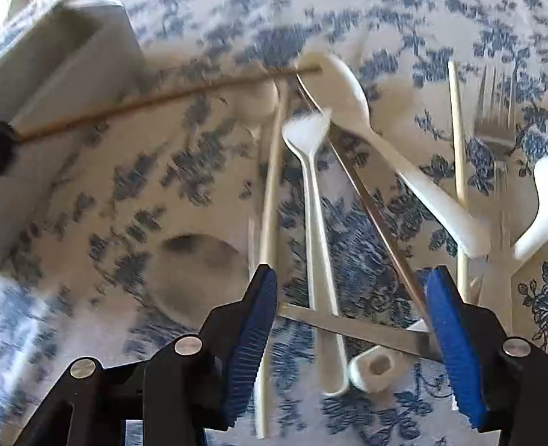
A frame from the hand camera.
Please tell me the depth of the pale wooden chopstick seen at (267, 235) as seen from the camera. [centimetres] Around 17.3 centimetres
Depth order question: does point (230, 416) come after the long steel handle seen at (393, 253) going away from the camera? Nope
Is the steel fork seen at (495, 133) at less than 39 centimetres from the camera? Yep
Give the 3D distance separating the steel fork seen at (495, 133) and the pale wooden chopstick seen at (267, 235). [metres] Around 0.140 metres
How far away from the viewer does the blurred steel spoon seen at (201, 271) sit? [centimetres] Around 17.2 centimetres
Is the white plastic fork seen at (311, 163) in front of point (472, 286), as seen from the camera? Nope
